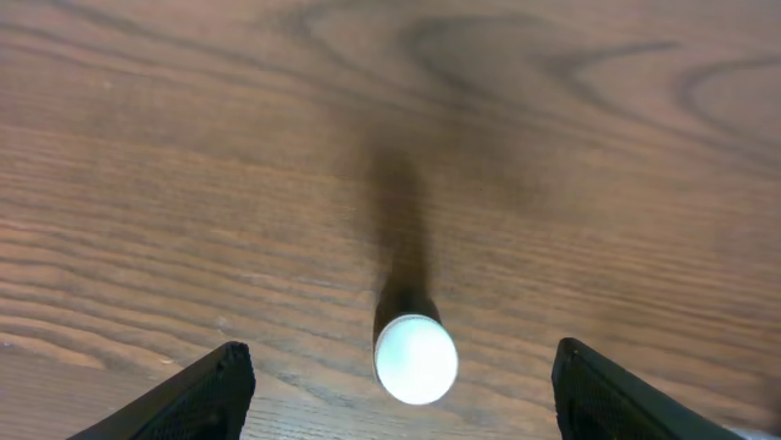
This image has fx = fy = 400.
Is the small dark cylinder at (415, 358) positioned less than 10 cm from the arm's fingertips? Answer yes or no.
yes

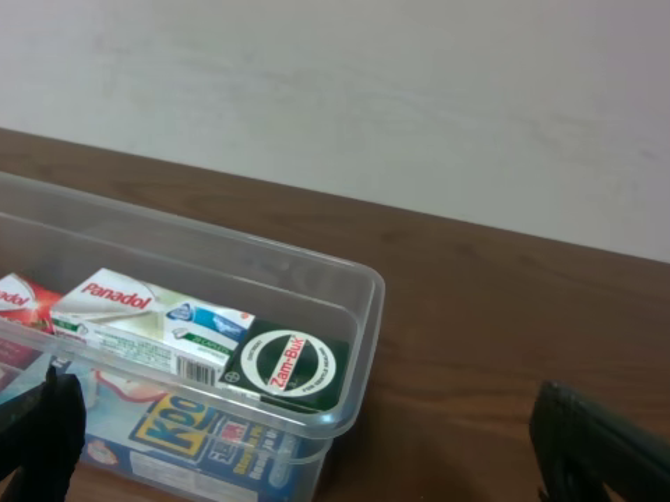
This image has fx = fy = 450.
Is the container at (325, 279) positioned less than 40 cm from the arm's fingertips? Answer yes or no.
yes

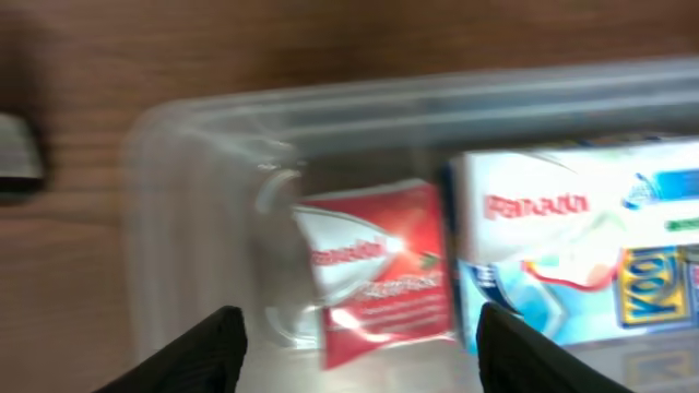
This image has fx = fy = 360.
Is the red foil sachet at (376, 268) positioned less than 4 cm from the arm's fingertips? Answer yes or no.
no

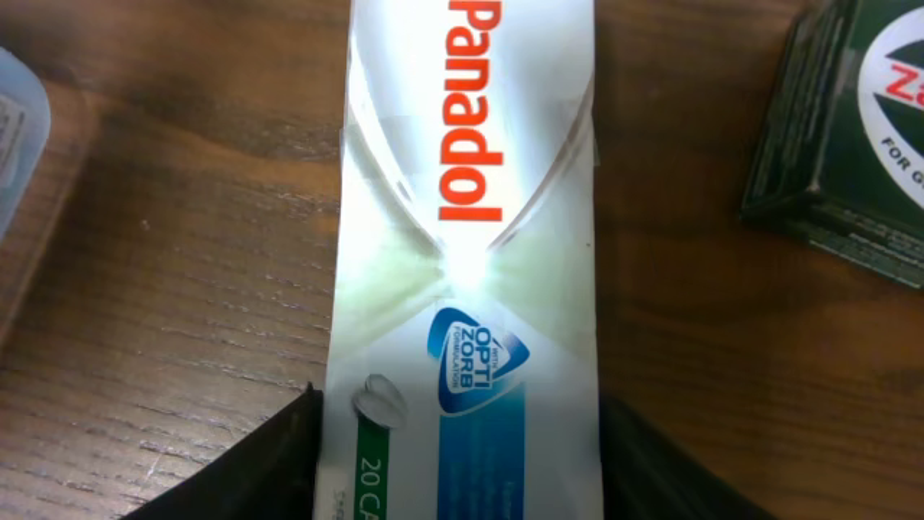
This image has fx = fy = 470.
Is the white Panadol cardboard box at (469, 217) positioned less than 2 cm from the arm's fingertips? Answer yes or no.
no

